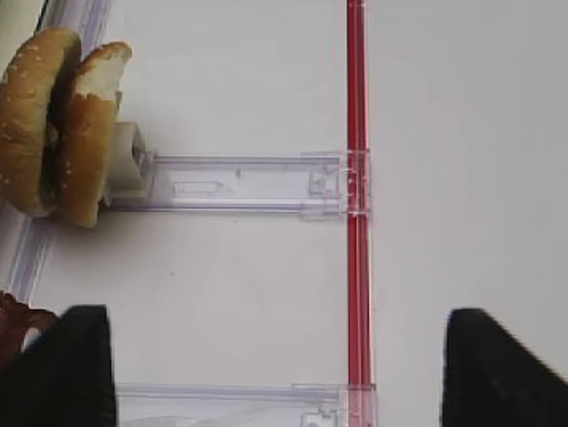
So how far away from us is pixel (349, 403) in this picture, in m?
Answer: 0.34
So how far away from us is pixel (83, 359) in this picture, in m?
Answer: 0.10
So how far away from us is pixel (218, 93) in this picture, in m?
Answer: 0.44
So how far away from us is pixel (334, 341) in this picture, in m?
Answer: 0.36
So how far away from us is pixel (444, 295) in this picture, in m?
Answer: 0.37
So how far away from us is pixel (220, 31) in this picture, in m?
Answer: 0.47
